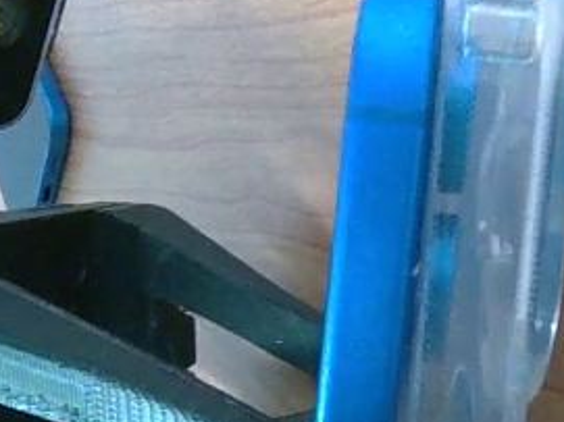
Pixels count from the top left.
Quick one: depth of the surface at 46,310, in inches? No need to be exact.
Depth: 5in.
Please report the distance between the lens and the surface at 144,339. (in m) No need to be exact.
0.17m or so.
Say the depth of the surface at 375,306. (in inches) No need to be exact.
3in from the camera.
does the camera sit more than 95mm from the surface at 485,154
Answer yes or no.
no
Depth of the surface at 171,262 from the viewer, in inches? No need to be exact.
It's roughly 7in from the lens.
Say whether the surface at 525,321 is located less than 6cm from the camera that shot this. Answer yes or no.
no
